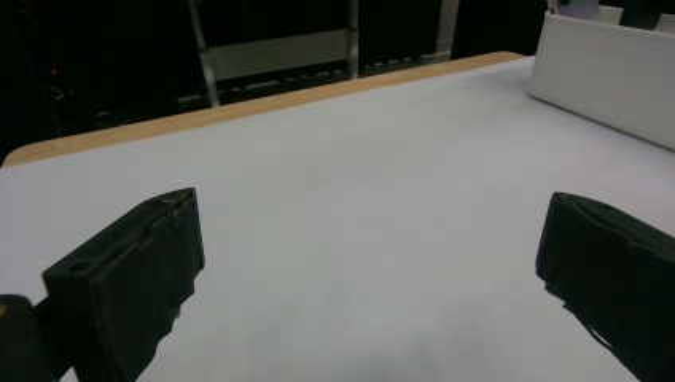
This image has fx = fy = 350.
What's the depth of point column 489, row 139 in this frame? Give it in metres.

Maybe 0.344 m.

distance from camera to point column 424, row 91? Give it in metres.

It's 0.449 m away.

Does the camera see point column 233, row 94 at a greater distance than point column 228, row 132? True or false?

true

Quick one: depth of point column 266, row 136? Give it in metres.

0.357 m, roughly.

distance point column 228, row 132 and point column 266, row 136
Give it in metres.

roughly 0.042 m

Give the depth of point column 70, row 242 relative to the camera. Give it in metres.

Depth: 0.235 m.

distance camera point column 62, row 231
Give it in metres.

I'd estimate 0.244 m.

